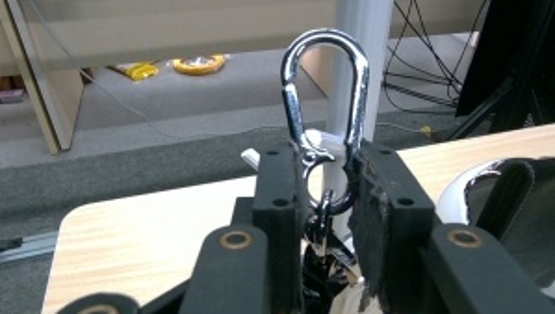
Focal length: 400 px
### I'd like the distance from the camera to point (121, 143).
1716 mm.

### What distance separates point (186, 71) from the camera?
2299 mm.

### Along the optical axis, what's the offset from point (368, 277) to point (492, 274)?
-28 mm.

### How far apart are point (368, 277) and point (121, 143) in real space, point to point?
1764 mm.

